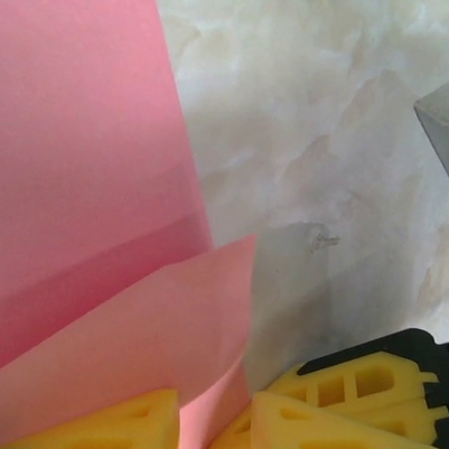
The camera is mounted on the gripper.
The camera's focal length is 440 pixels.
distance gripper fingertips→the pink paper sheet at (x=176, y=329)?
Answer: 1.9 cm.
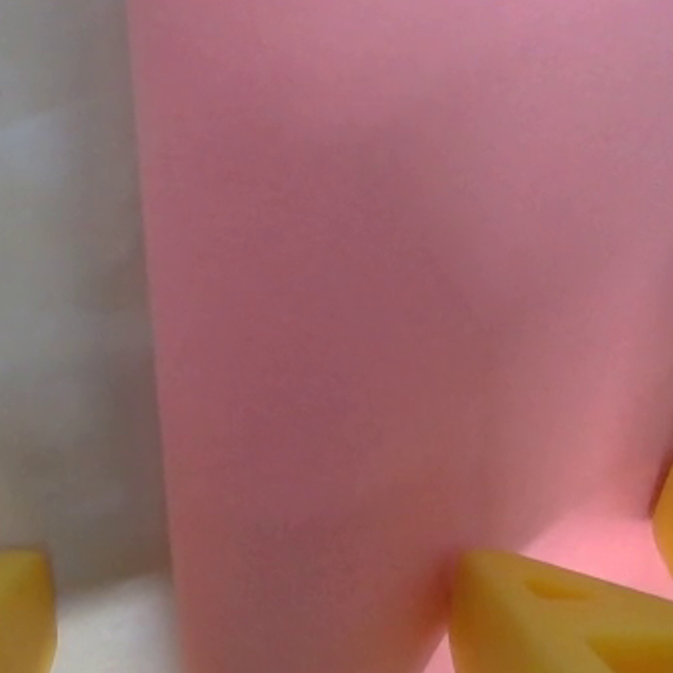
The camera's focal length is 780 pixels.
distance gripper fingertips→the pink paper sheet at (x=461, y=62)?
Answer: 6.4 cm.
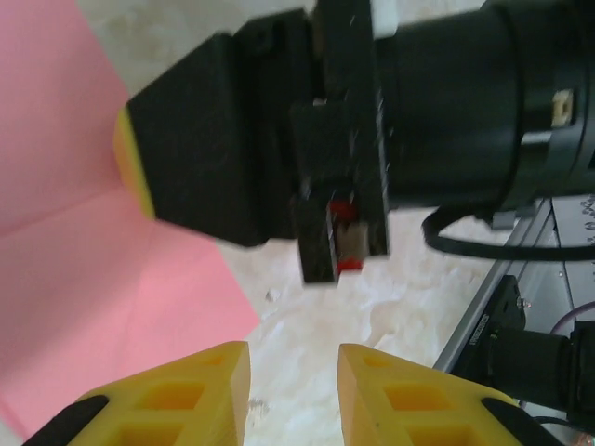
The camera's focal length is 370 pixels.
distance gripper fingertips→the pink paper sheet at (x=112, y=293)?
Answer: 8.3 cm.
